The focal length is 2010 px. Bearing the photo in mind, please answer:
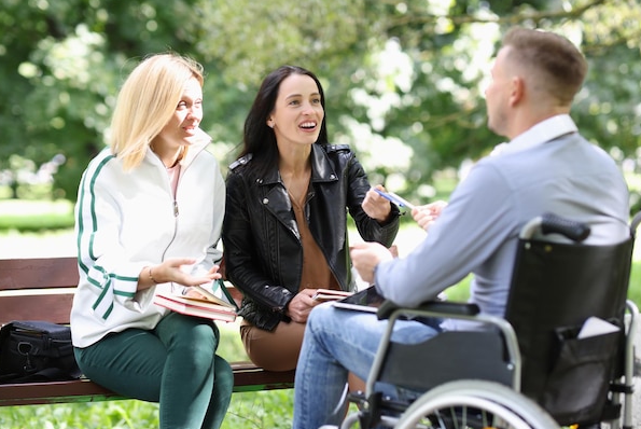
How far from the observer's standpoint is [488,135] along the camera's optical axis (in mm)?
33951

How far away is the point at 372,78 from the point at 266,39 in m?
7.96

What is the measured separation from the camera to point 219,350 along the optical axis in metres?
13.7

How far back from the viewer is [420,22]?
20.4 meters

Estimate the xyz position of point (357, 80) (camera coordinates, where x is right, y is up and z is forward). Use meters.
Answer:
(0.47, 1.73, 25.85)

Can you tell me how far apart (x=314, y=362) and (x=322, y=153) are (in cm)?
204

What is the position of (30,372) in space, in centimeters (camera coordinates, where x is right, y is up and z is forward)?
(-108, -59, 745)

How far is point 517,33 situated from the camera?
570 cm

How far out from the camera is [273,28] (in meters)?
17.6

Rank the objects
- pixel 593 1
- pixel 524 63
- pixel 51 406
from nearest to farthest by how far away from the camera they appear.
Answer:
1. pixel 524 63
2. pixel 51 406
3. pixel 593 1

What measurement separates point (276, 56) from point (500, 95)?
12469 millimetres

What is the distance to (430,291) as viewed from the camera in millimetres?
5473

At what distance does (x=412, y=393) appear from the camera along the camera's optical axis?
5851 mm

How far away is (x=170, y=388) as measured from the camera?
272 inches

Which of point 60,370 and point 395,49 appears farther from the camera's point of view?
point 395,49

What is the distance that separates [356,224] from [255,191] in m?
0.64

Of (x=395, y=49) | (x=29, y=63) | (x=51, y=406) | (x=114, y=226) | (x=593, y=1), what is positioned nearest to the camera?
(x=114, y=226)

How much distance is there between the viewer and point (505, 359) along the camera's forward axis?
5264 millimetres

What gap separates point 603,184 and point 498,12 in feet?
74.9

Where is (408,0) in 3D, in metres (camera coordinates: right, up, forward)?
(0.97, 2.34, 21.97)

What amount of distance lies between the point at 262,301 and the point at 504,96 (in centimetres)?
233

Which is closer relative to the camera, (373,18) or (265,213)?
(265,213)
